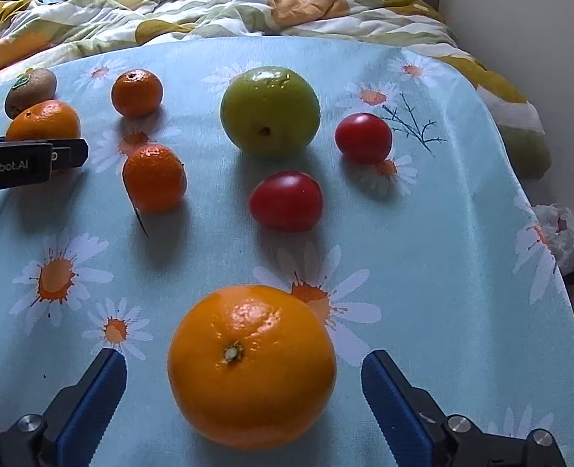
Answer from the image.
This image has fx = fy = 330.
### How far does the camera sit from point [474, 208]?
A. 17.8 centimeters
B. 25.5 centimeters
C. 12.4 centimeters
A

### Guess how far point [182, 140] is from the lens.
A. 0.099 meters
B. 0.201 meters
B

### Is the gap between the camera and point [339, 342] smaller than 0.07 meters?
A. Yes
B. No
B

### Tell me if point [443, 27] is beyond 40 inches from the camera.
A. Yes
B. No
B

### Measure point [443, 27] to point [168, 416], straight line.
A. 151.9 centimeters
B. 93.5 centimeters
B

